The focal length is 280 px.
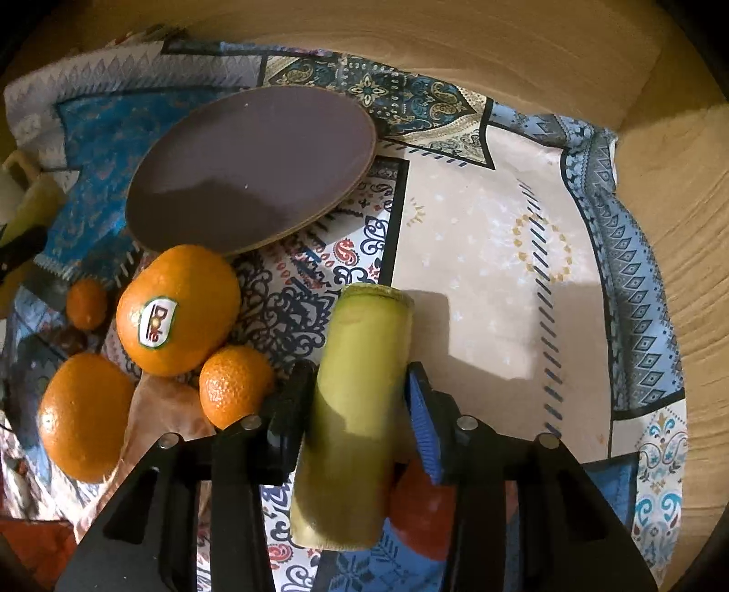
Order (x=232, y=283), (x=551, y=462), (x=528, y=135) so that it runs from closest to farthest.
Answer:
1. (x=551, y=462)
2. (x=232, y=283)
3. (x=528, y=135)

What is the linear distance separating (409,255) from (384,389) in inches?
3.37

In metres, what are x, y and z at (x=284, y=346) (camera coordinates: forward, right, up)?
(0.132, -0.035, -0.022)

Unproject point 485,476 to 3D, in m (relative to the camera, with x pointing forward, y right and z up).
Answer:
(0.053, 0.031, -0.042)

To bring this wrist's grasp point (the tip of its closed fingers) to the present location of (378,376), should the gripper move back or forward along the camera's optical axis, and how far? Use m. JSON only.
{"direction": "back", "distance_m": 0.031}

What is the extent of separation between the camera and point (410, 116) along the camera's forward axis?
0.231 meters

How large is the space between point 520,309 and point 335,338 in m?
0.111

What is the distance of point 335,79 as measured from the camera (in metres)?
0.227

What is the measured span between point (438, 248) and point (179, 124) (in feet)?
0.820

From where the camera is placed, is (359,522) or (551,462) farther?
(359,522)

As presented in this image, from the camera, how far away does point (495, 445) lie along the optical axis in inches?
2.50

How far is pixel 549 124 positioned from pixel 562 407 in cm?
25.2

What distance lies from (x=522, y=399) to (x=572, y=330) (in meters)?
0.064

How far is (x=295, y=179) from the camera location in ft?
0.563

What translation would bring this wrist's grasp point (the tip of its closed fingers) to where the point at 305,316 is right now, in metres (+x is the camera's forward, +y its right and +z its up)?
(0.010, -0.026, 0.029)

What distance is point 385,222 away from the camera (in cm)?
16.6

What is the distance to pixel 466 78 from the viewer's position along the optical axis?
0.668ft

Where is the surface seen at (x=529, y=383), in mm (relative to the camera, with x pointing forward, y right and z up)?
(124, 91, -44)

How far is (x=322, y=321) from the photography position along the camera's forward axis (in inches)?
5.45

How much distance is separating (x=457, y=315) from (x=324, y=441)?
3.70 inches

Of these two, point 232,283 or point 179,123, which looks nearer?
point 232,283

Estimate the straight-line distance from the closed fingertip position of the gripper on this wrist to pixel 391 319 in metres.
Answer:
0.038

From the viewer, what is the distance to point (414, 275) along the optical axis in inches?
5.99

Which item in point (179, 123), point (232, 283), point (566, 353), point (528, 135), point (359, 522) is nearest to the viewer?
point (359, 522)

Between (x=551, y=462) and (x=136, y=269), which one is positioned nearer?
(x=551, y=462)

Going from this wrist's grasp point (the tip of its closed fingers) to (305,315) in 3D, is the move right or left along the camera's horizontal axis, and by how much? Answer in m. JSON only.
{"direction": "left", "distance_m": 0.027}

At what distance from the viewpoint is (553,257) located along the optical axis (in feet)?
0.530
